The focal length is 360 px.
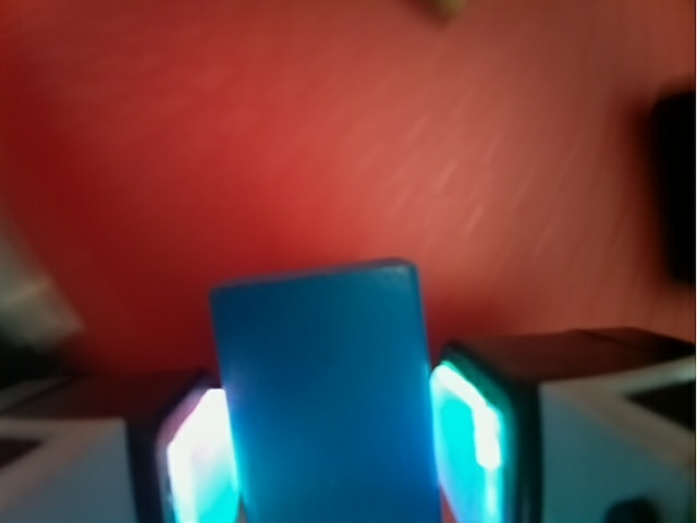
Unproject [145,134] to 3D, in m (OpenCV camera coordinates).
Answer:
(-0.039, -0.028, 0.074)

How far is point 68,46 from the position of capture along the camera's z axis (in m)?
0.072

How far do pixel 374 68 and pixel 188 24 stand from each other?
0.040m

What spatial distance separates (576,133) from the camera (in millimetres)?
74

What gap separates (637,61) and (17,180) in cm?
14.1

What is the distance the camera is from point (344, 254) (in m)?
0.076

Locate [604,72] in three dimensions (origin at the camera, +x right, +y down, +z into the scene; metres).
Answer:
(0.060, -0.043, 0.072)

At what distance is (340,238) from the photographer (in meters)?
0.076

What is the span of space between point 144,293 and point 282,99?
0.051 m

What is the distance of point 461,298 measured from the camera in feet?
0.253

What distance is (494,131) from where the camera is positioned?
0.074 m

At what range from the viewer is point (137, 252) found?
7.7 centimetres

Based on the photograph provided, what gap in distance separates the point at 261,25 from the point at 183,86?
2.1 centimetres

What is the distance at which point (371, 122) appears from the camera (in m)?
0.074
